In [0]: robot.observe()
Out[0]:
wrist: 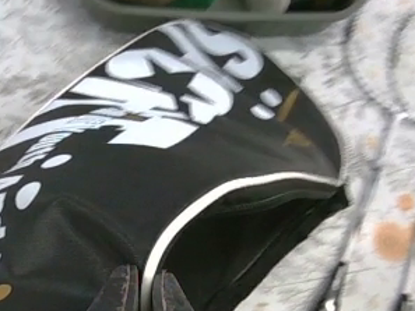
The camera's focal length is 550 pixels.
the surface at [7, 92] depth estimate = 58 centimeters
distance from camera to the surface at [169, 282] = 13 centimeters
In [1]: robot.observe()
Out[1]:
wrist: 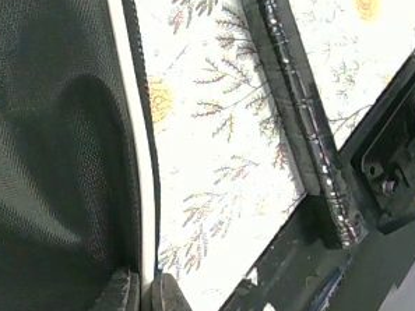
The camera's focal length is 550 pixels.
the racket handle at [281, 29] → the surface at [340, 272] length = 17 centimeters
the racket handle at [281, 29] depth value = 33 centimeters
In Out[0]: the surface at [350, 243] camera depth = 62 centimeters
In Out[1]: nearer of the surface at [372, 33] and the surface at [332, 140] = the surface at [332, 140]
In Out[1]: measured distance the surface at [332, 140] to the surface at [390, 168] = 9 centimeters
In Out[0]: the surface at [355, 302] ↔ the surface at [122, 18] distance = 40 centimeters
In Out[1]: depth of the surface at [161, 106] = 29 centimeters
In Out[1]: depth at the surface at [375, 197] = 42 centimeters
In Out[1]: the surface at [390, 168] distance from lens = 43 centimeters
